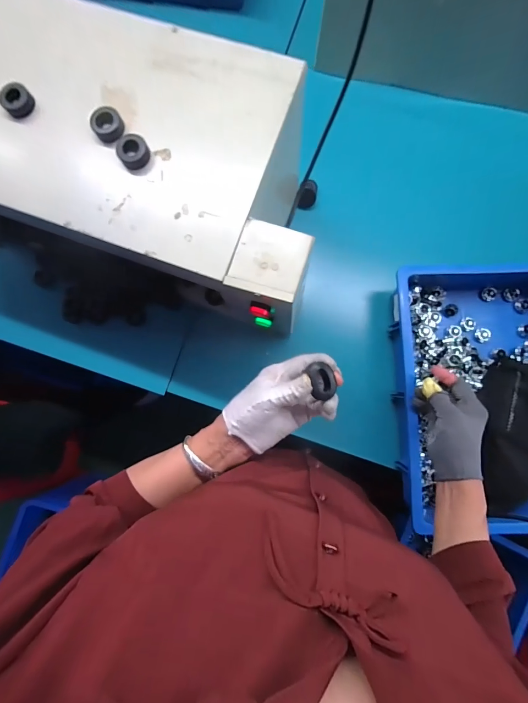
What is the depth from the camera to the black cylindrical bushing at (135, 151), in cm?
40.0
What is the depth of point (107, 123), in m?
0.396
